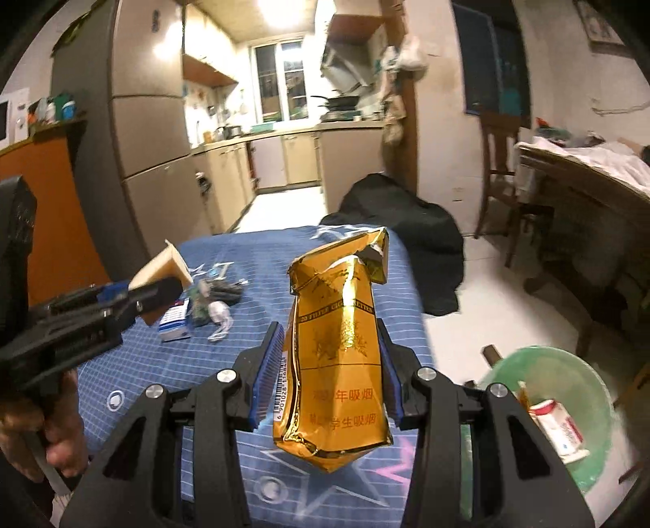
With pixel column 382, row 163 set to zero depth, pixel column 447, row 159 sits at -0.27 metres.
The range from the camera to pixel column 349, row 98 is 1.85 metres.
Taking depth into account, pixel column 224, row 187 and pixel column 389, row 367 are 2.07 metres apart.
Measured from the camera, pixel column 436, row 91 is 1.11 metres away.
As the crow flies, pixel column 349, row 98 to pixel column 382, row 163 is 0.85 metres.
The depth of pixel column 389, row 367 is 0.08 metres.
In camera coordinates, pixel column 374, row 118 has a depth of 1.70 metres.
